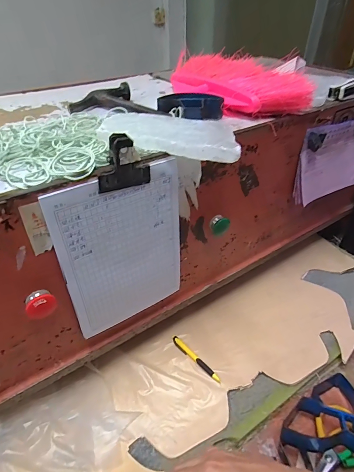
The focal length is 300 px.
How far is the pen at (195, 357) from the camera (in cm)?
60.9
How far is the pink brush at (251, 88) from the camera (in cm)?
61.2
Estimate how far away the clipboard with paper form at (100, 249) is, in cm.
45.0
